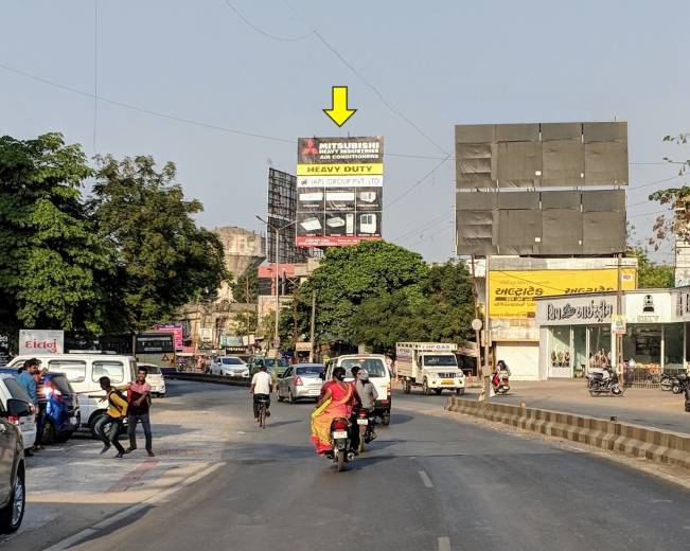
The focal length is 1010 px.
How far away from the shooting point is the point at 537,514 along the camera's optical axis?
457 inches

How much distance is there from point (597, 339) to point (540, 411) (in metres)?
38.1

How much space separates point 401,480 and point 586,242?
63219mm

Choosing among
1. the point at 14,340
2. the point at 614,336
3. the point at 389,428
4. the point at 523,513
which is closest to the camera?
the point at 523,513

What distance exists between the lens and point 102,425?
22.0 m

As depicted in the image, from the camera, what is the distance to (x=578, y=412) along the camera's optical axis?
3475 centimetres

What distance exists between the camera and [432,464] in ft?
58.6

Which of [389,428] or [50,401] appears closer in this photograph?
[50,401]

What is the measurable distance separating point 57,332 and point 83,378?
33.7ft

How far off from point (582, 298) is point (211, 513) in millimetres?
54079

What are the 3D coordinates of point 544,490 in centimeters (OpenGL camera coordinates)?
(277, -298, -1396)

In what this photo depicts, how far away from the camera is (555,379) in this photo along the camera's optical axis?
66.4m

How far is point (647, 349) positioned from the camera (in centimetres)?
5894

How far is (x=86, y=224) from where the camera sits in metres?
38.7

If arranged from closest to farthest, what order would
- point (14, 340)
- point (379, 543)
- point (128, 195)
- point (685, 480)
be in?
1. point (379, 543)
2. point (685, 480)
3. point (14, 340)
4. point (128, 195)

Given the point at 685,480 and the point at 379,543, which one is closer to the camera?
the point at 379,543

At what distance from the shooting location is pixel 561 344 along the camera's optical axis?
67.2m

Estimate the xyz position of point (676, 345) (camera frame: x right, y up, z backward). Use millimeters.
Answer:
(18868, -4009, -57219)

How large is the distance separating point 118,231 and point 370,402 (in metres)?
29.0

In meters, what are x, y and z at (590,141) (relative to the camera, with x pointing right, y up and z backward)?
(18.64, 10.16, -76.25)

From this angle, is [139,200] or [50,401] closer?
[50,401]

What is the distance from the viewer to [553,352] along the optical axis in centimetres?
6756

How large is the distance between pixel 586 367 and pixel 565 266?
12.2 metres
